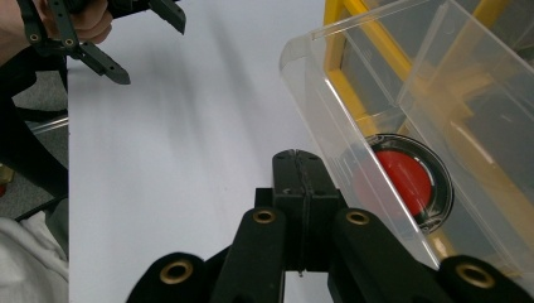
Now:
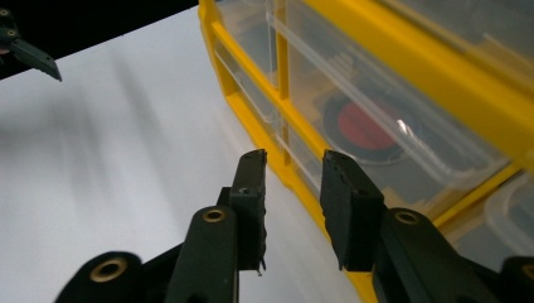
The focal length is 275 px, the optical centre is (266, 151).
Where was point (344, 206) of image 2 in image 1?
on the gripper
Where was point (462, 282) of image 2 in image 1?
on the gripper
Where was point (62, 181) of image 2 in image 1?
[160, 128]
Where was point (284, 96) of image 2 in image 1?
[431, 84]
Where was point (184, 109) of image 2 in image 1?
[279, 77]
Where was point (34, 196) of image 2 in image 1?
[135, 138]
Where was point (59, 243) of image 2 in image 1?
[157, 184]
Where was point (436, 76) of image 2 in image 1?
out of view
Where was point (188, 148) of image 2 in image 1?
[281, 117]
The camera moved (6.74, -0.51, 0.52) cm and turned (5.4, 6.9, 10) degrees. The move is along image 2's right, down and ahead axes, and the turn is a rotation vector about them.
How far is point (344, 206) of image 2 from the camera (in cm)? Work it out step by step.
In image 1: it moves with the camera, so can't triangulate
Depth by eye ≈ 8.2 cm
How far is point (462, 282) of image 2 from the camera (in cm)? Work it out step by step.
In image 1: it moves with the camera, so can't triangulate
Depth by eye ≈ 5.2 cm
